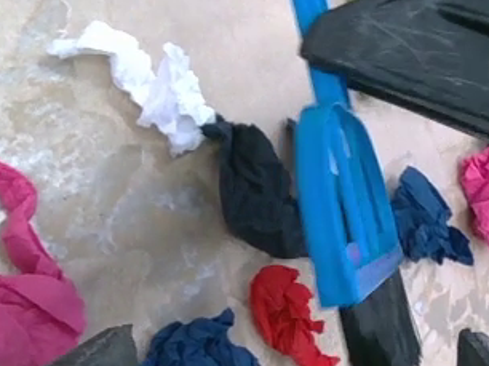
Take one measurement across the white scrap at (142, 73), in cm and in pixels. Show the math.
True span ≈ 5.8 cm
Endpoints: (85, 28), (205, 123)
Span in pixels = sqrt((205 - 85)^2 + (123 - 28)^2) = 153 px
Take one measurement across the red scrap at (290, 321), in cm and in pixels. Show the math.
True span ≈ 2.4 cm
Endpoints: (261, 334), (312, 312)
Span in pixels = sqrt((312 - 261)^2 + (334 - 312)^2) = 56 px
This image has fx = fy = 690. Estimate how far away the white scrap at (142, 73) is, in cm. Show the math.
Distance = focal length * true span / span in pixels = 690 * 5.8 / 153 = 26.2 cm
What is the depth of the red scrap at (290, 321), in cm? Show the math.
Distance = focal length * true span / span in pixels = 690 * 2.4 / 56 = 29.6 cm
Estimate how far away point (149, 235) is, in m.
0.276
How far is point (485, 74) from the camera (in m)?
0.171
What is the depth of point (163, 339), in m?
0.261
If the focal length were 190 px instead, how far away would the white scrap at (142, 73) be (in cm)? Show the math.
Distance = focal length * true span / span in pixels = 190 * 5.8 / 153 = 7.2 cm
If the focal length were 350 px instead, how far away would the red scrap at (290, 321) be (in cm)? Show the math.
Distance = focal length * true span / span in pixels = 350 * 2.4 / 56 = 15.0 cm
